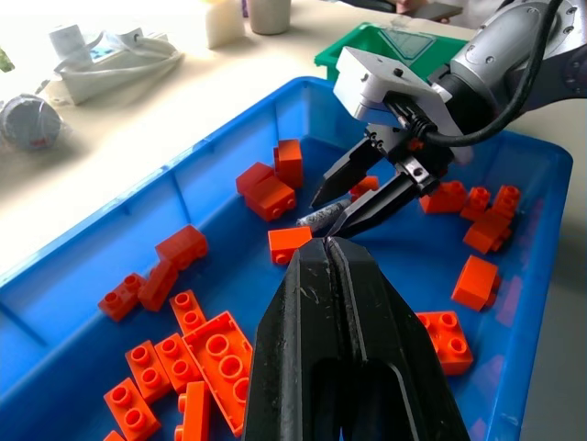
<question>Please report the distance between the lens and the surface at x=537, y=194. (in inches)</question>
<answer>The depth is 9.8in.</answer>
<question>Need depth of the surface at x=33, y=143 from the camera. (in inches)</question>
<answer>Around 13.0in.</answer>
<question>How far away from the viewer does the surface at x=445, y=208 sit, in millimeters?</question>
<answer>The camera is 272mm from the surface at x=445, y=208.</answer>
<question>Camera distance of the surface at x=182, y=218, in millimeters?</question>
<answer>250mm from the camera.</answer>
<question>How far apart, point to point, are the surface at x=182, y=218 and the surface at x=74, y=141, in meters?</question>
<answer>approx 0.190m</answer>
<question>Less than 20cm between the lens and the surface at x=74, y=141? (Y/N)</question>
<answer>N</answer>
